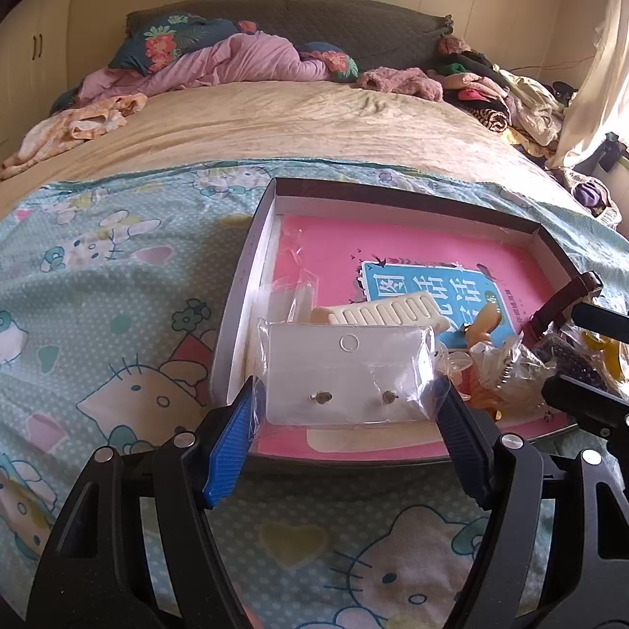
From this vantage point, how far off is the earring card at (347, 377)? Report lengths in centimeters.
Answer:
The earring card at (347, 377) sits about 10.9cm away.
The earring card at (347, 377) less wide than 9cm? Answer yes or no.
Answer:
yes
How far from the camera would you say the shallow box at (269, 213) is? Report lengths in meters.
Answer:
It's roughly 0.232m from the lens.
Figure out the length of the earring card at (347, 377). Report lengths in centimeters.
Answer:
6.8cm or so.
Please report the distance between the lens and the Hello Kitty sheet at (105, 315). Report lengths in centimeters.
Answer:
I'd say 16.2cm.
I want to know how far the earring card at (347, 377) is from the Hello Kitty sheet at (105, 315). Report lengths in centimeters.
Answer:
My estimate is 18.1cm.
